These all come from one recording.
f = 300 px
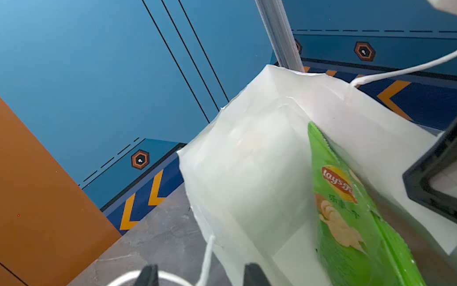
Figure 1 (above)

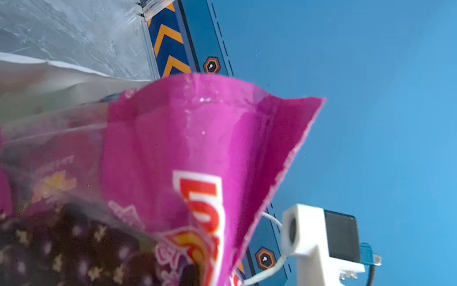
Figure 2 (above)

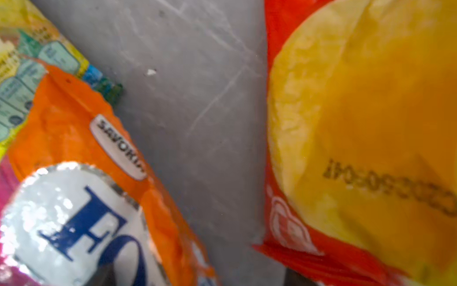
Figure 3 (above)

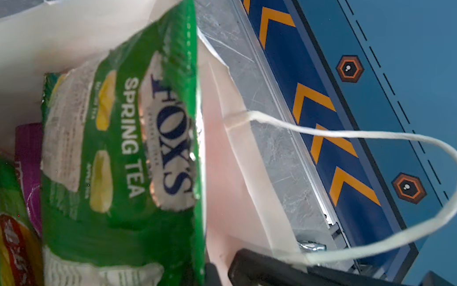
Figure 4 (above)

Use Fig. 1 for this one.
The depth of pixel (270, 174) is 0.299 metres.
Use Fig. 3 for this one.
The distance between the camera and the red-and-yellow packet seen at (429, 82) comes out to 0.060 metres.
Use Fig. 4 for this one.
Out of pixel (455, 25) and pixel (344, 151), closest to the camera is pixel (455, 25).
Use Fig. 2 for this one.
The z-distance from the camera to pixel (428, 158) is 0.485 metres.
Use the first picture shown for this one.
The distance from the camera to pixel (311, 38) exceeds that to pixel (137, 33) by 0.119 metres.
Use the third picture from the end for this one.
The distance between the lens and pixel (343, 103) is 0.535 metres.
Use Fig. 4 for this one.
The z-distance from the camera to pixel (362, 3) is 0.462 metres.
